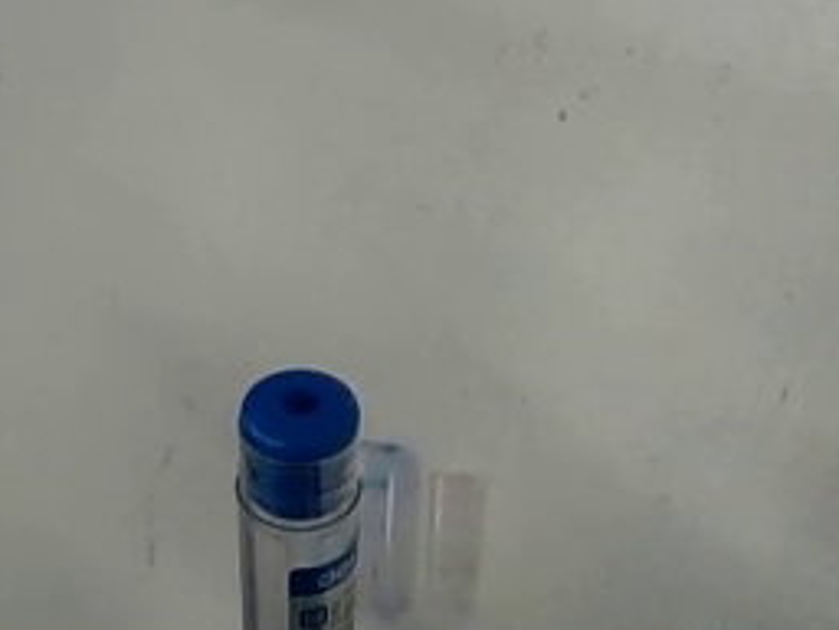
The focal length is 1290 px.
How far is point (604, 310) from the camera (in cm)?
27.0
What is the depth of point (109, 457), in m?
0.445
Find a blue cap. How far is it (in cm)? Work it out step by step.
Location: (296, 415)
Opposite edges: (299, 372), (299, 520)
Apparent span = 520 - 372 = 148 px
Real span ≈ 1.1 cm
Depth = focal length · real span / apparent span = 1290 · 1.1 / 148 = 9.6 cm
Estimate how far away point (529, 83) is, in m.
0.284
